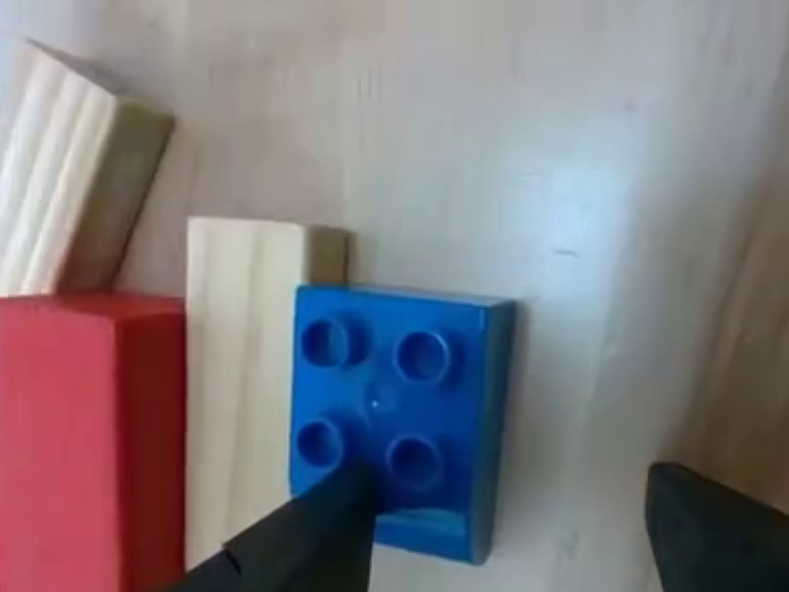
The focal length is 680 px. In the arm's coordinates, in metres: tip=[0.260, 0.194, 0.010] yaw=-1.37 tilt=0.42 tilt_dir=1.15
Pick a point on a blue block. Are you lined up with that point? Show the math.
Blue block: at (401, 356)
Spot straight below the gripper: (508, 497)
Offset right in the picture ~ -0.013 m
Offset up in the picture ~ 0.023 m
Picture right, in the arm's axes = (cos(yaw), sin(yaw)) = (cos(-1.37), sin(-1.37)) = (0.199, -0.980)
Picture up, in the arm's axes = (-sin(yaw), cos(yaw)) = (0.980, 0.199)
Move = offset right * picture right + offset up * picture up = -0.013 * (0.199, -0.980) + 0.023 * (0.980, 0.199) = (0.020, 0.017) m
Target = tip + move = (0.260, 0.194) + (0.020, 0.017) = (0.280, 0.211) m
Distance to move = sqrt(0.020**2 + 0.017**2) = 0.026 m
Lined up (within 0.02 m)? 0.026 >= 0.02, so no
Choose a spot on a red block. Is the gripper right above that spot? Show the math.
Red block: at (88, 350)
Spot straight below the gripper: (508, 497)
Offset right in the picture ~ -0.058 m
Offset up in the picture ~ 0.024 m
Picture right, in the arm's axes = (cos(yaw), sin(yaw)) = (cos(-1.37), sin(-1.37)) = (0.199, -0.980)
Picture up, in the arm's axes = (-sin(yaw), cos(yaw)) = (0.980, 0.199)
Move = offset right * picture right + offset up * picture up = -0.058 * (0.199, -0.980) + 0.024 * (0.980, 0.199) = (0.012, 0.062) m
Target = tip + move = (0.260, 0.194) + (0.012, 0.062) = (0.272, 0.256) m
Distance to move = sqrt(0.012**2 + 0.062**2) = 0.063 m
Lined up (within 0.02 m)? 0.063 >= 0.02, so no
